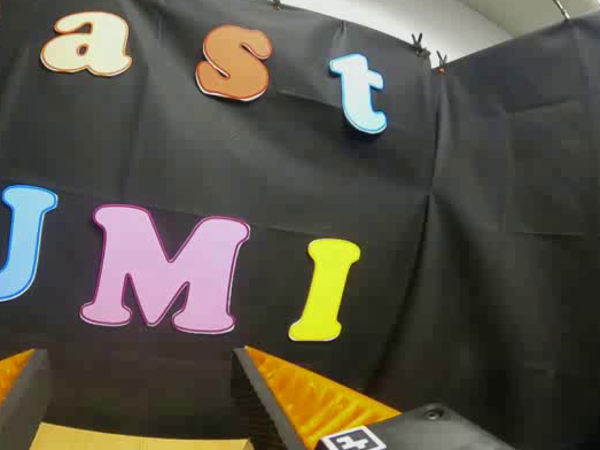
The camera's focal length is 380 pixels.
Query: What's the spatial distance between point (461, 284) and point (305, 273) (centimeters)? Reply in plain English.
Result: From point (461, 284) to point (305, 273) it is 46.4 cm.
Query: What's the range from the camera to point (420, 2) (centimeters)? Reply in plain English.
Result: From the viewpoint of this photo, point (420, 2) is 151.4 cm away.
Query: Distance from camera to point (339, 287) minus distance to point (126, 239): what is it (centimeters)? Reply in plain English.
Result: The depth offset of point (339, 287) relative to point (126, 239) is 19.9 cm.
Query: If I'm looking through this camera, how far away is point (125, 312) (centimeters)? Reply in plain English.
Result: Point (125, 312) has a depth from the camera of 69.3 cm.
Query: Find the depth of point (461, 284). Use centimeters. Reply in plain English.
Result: Point (461, 284) sits 95.9 cm from the camera.
